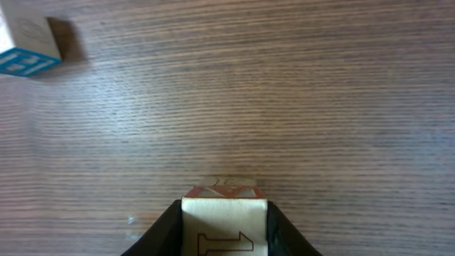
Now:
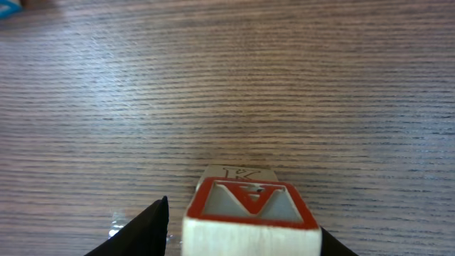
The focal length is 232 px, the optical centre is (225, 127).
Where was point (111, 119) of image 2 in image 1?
[127, 141]
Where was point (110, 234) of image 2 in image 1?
[126, 233]
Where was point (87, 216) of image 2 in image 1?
[107, 219]
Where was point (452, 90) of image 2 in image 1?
[384, 113]
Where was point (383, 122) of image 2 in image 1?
[335, 139]
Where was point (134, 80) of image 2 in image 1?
[144, 111]
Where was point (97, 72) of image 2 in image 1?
[116, 106]
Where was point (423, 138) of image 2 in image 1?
[366, 150]
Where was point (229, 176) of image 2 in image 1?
[219, 183]
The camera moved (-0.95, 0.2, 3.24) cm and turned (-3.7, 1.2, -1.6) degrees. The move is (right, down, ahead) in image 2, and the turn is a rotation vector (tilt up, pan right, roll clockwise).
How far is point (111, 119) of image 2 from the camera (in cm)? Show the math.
Same point in image 1: (127, 141)
Lens distortion: small
Corrected for the turn = (127, 141) rotated by (3.7, -1.2, 1.6) degrees = (121, 123)
Disparity in x = 121 - 111 = 10 px
Pixels from centre = 121 - 225 = -104 px
Depth = (focal length · move right - pixels from centre · move ahead) / disparity = (232 · (-0.95) - (-104) · 3.24) / 10 = (-220.4 - (-336.96)) / 10 = 116.56 / 10 = 11.7 cm
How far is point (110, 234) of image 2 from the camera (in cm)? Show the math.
Same point in image 1: (126, 233)
Lens distortion: small
Corrected for the turn = (126, 233) rotated by (3.7, -1.2, 1.6) degrees = (120, 213)
Disparity in y = 213 - 234 = -21 px
Pixels from centre = 213 - 127 = 86 px
Depth = (focal length · move down - pixels from centre · move ahead) / disparity = (232 · 0.2 - 86 · 3.24) / (-21) = (46.4 - 278.64) / (-21) = -232.24 / (-21) = 11.1 cm
